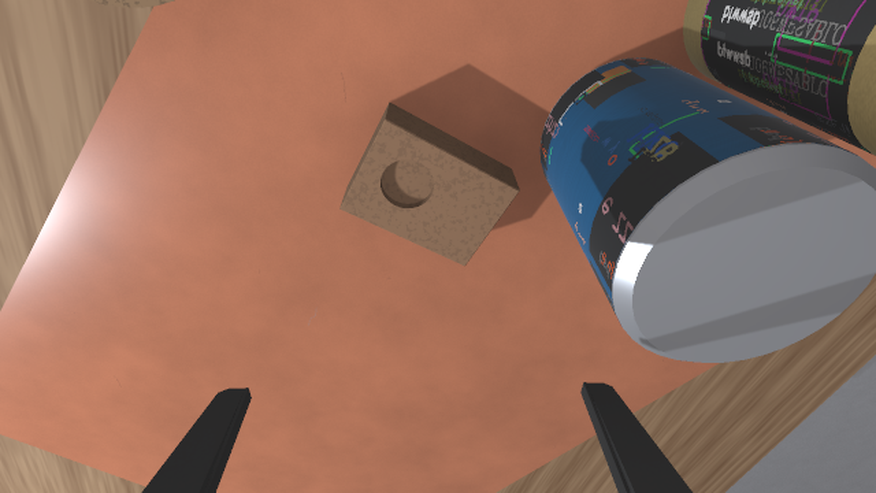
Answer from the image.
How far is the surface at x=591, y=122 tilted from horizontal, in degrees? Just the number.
90
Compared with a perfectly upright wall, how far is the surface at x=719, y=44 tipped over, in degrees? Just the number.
0
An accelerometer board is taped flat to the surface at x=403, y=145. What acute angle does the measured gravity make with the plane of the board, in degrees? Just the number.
90
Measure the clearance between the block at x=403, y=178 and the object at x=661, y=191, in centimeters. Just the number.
1.4
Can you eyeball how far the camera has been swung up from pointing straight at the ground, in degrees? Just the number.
33
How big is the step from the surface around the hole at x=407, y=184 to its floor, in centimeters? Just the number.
0.4
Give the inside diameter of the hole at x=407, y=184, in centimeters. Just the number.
2.4
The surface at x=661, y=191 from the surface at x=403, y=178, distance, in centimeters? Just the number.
11.5
